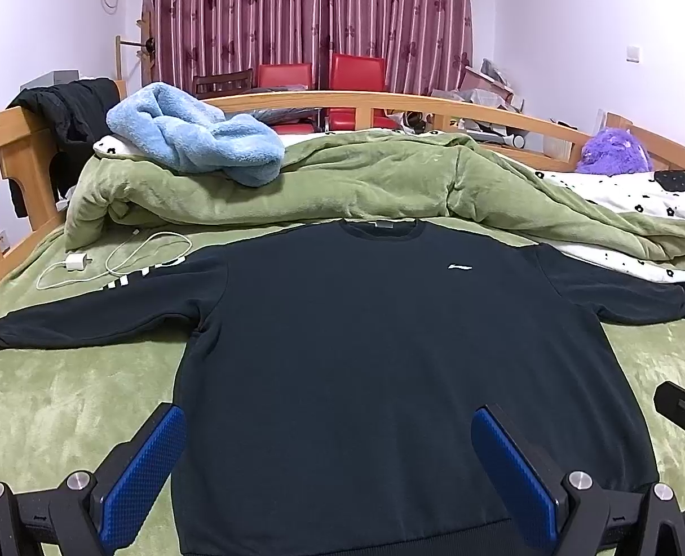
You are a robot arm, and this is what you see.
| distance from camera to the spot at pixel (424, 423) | 12.0 inches |
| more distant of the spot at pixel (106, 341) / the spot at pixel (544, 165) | the spot at pixel (544, 165) |
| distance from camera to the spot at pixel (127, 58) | 72.7 inches |
